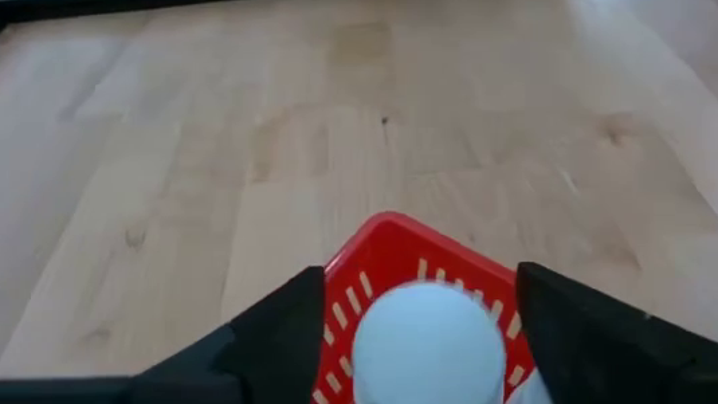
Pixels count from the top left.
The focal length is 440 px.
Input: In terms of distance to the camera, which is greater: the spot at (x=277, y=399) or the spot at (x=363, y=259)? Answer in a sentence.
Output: From the camera's viewpoint, the farther of the spot at (x=277, y=399) and the spot at (x=363, y=259) is the spot at (x=363, y=259).
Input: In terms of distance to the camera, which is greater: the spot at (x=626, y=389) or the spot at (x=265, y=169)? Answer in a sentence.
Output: From the camera's viewpoint, the farther of the spot at (x=626, y=389) and the spot at (x=265, y=169) is the spot at (x=265, y=169).
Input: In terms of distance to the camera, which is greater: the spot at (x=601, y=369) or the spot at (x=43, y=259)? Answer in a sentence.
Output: From the camera's viewpoint, the farther of the spot at (x=601, y=369) and the spot at (x=43, y=259) is the spot at (x=43, y=259).
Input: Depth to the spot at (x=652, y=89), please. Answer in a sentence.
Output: Seen from the camera, the spot at (x=652, y=89) lies at a depth of 0.256 m.
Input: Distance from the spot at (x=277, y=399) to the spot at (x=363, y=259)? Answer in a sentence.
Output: The distance separating the spot at (x=363, y=259) and the spot at (x=277, y=399) is roughly 0.077 m.
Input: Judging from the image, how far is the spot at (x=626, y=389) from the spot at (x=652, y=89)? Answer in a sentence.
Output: The estimated distance from the spot at (x=652, y=89) to the spot at (x=626, y=389) is 0.256 m.
